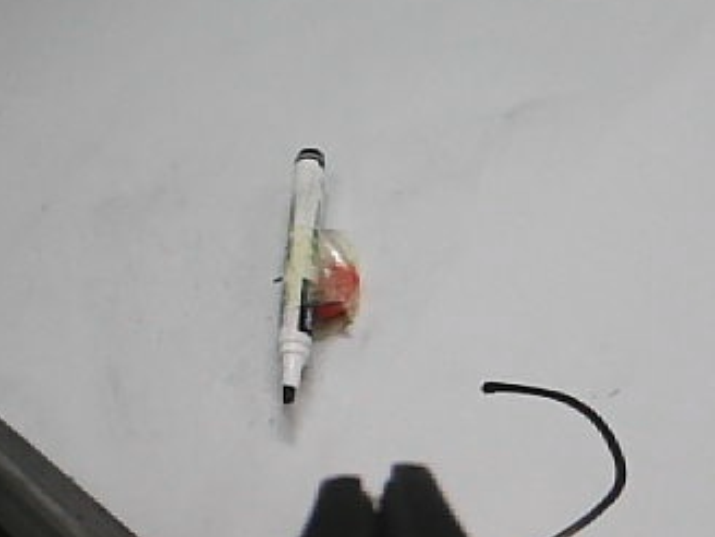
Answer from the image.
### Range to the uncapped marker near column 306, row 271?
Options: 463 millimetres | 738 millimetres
463 millimetres

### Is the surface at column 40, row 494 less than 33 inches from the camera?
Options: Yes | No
Yes

